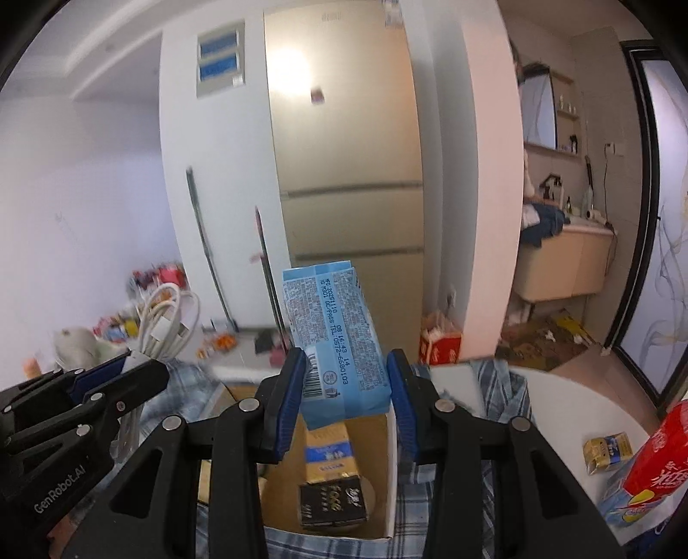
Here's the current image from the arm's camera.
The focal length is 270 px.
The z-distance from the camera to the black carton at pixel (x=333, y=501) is 0.190 metres.
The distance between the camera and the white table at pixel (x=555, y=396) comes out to 0.291 metres.
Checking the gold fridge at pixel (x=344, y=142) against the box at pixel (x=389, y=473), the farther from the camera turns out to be the gold fridge.
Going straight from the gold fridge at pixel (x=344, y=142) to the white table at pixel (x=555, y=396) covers 0.912 metres.
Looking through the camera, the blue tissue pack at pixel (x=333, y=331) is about 0.118 metres away.
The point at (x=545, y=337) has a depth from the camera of 1.397 metres.
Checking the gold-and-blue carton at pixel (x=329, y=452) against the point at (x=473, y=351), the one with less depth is the gold-and-blue carton at pixel (x=329, y=452).
